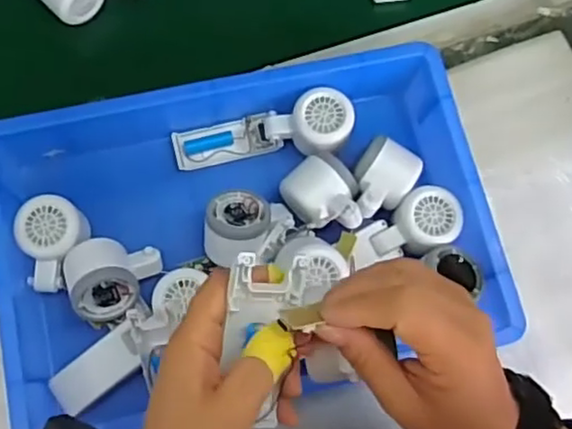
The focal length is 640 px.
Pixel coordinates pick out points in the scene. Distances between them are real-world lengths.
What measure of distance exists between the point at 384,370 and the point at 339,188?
27.8 centimetres

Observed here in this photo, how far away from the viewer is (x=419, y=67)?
607 millimetres

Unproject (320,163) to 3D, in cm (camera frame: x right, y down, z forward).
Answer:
(3.1, -4.7, 58.8)

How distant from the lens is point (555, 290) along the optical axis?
643mm

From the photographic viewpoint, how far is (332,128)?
0.60 metres

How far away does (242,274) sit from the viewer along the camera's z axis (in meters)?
0.32

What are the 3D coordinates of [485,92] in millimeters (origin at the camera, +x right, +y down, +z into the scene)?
(209, -128, 678)

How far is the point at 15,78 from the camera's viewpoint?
0.74 m

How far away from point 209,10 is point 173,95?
0.829 ft

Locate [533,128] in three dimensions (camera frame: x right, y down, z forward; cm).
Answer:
(25.0, -8.7, 65.6)

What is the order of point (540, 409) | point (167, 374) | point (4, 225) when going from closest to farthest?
1. point (167, 374)
2. point (540, 409)
3. point (4, 225)

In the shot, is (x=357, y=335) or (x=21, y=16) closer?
(x=357, y=335)

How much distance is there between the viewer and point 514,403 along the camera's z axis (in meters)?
0.34

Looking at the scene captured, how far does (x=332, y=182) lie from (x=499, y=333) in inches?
7.67

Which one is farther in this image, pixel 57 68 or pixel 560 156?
pixel 57 68

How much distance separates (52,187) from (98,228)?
0.06 m

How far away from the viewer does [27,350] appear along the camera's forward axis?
0.53m

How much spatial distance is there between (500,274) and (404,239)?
0.288 feet

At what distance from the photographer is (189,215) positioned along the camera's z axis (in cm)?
62.5

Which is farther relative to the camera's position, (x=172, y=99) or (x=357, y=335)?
(x=172, y=99)

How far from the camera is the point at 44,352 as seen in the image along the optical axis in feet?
1.85

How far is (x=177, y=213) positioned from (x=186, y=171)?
4.2 centimetres

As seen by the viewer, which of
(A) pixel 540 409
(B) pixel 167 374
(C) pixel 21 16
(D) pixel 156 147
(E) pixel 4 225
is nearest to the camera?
(B) pixel 167 374
